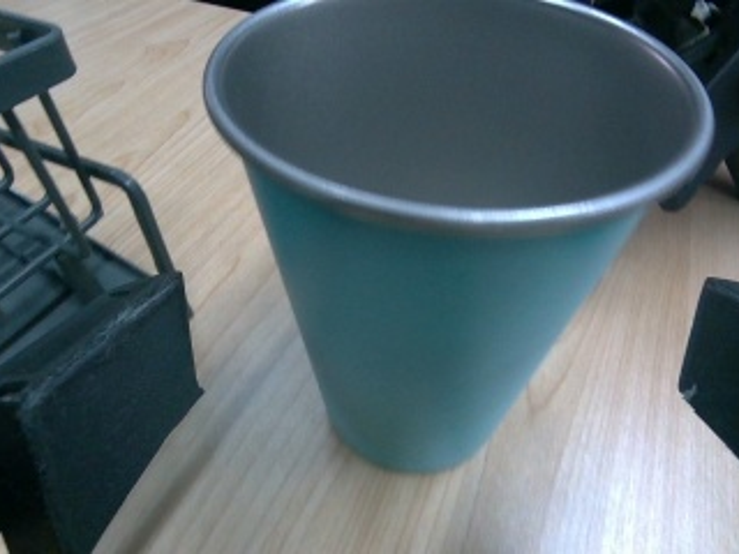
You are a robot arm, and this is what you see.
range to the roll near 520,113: Not found
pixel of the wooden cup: Wooden cup not visible
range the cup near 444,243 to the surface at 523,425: 0.117 metres
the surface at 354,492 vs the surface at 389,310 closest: The surface at 389,310
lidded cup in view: No
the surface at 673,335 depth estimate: 0.184 metres
